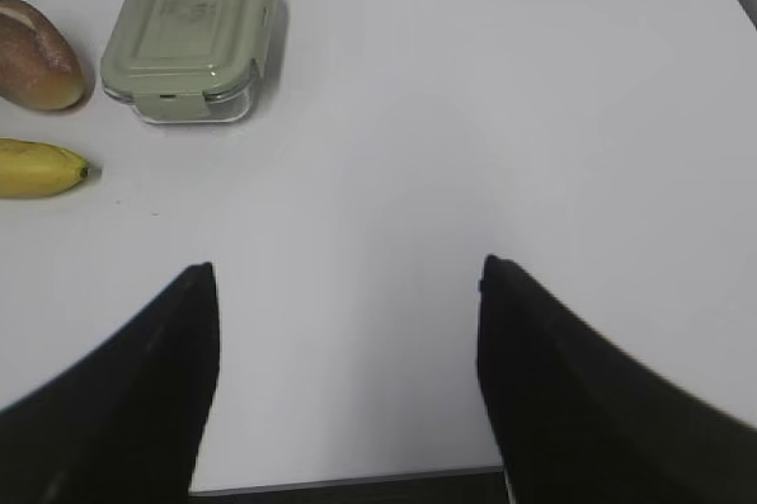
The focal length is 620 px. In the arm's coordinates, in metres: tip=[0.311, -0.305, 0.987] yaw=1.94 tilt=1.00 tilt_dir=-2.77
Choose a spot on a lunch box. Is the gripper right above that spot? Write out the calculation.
Lunch box: at (191, 32)
Where the gripper would land: (342, 475)
Error right in the picture ≈ -0.098 m
Error up in the picture ≈ 0.264 m
Picture right, in the arm's axes = (cos(yaw), sin(yaw)) = (cos(1.94), sin(1.94)) = (-0.361, 0.933)
Picture up, in the arm's axes = (-sin(yaw), cos(yaw)) = (-0.933, -0.361)
Move = error right × picture right + error up × picture up = -0.098 × (-0.361, 0.933) + 0.264 × (-0.933, -0.361) = (-0.211, -0.187) m
Goal = tip + move = (0.311, -0.305) + (-0.211, -0.187) = (0.100, -0.492) m
Distance to move = √((-0.211)² + (-0.187)²) = 0.282 m
Lined up (within 0.02 m)? 0.282 ≥ 0.02, so no
